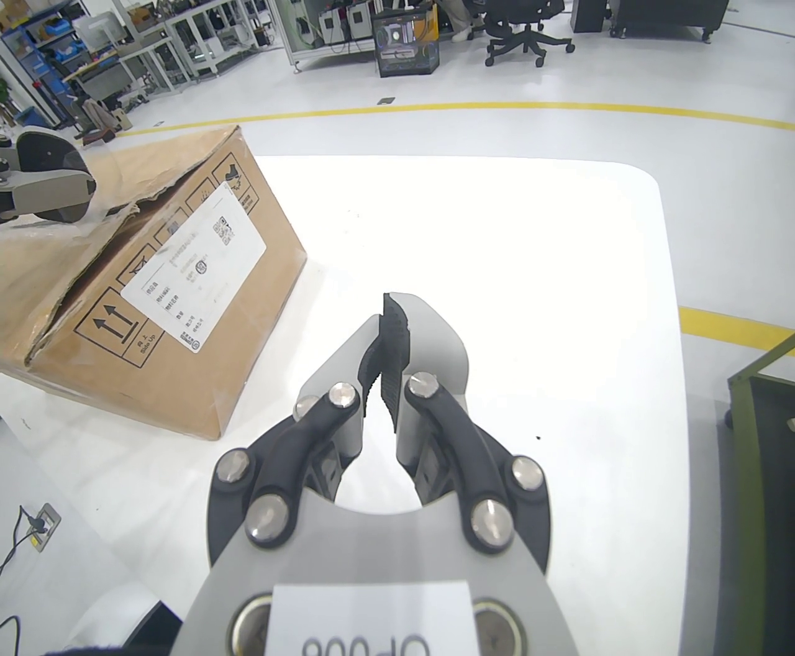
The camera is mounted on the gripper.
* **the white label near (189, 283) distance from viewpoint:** 9.1 in.
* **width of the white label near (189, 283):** 2.8 in.
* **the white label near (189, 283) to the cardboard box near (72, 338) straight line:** 3.3 in.
